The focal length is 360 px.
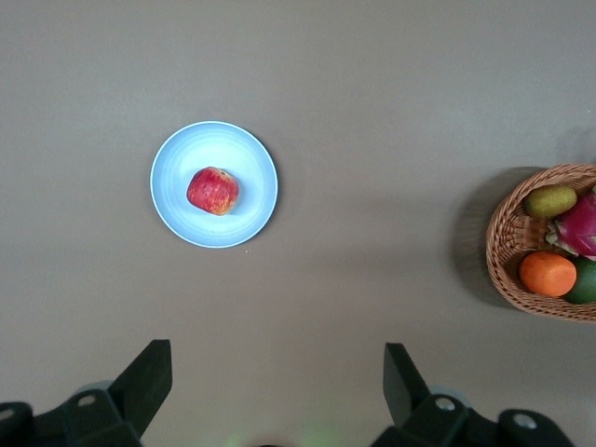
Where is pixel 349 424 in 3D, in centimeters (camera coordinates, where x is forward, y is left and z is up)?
(68.1, -9.3, -37.3)

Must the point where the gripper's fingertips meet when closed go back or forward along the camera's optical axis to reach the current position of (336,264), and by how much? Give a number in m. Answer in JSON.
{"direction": "forward", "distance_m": 0.456}

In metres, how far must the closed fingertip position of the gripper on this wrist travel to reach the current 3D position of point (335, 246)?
0.456

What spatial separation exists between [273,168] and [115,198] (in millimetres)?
267

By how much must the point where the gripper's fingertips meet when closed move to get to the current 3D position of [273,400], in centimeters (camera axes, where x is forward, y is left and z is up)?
(50.4, 4.1, -26.0)

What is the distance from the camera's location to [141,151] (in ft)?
1.889

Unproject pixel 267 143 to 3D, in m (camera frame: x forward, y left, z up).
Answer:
(0.578, 0.053, 0.134)

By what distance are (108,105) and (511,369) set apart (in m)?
0.836

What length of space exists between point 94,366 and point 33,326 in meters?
0.125

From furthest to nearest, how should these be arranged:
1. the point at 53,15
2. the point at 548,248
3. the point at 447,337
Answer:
the point at 447,337 > the point at 548,248 > the point at 53,15

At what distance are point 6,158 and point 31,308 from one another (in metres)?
0.257

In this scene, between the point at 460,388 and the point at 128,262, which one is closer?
the point at 128,262

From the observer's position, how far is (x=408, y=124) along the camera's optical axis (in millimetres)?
577

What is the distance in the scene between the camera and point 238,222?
0.591 metres

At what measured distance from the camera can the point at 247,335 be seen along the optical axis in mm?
642

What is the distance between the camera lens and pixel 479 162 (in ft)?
1.940

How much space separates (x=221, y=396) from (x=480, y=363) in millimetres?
483

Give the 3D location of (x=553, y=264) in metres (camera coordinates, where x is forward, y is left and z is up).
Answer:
(0.553, -0.391, -0.058)

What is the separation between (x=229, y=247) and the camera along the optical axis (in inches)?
24.01

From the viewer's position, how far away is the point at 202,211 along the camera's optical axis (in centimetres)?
58.8

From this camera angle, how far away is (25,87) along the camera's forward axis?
0.554 metres

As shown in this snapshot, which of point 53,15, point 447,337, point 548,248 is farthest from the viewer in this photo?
point 447,337

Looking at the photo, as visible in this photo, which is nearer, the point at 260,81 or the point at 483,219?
the point at 260,81

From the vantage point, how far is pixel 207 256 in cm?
61.2

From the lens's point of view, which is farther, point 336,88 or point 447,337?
point 447,337

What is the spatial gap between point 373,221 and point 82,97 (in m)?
0.504

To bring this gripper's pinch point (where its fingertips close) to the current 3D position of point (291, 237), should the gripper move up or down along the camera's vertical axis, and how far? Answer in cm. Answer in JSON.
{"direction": "up", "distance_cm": 4.5}
